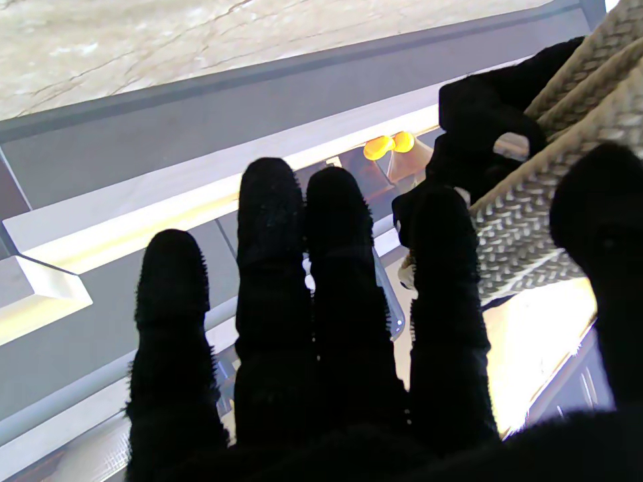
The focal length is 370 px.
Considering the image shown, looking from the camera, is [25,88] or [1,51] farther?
[25,88]

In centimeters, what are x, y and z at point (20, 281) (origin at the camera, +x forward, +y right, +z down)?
(33.8, -26.4, 3.6)

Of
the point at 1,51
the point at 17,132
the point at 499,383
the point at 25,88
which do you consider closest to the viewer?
the point at 1,51

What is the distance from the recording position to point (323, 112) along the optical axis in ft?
1.591

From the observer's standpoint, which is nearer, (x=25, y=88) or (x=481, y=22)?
(x=25, y=88)

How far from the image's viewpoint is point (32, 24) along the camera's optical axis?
0.226 meters

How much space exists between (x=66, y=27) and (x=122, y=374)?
289mm

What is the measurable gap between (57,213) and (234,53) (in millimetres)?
234

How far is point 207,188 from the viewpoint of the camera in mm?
413

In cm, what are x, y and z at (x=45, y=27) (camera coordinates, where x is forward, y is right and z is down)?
(23.4, -16.9, -13.1)

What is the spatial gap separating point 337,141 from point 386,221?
127 mm

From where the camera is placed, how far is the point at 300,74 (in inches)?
18.91

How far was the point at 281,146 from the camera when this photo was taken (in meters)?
0.453

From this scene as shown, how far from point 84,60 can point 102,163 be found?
0.366ft

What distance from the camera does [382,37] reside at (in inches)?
21.14

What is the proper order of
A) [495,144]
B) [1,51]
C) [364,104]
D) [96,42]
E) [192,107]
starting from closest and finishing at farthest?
1. [495,144]
2. [1,51]
3. [96,42]
4. [192,107]
5. [364,104]

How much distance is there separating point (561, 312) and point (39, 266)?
30.66 inches

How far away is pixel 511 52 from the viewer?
66.4 centimetres

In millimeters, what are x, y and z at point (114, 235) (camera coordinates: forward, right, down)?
(373, -202, -6)

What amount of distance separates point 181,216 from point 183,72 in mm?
151

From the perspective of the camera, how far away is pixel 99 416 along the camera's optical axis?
347mm

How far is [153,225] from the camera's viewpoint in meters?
0.388

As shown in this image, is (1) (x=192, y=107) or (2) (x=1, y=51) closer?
(2) (x=1, y=51)
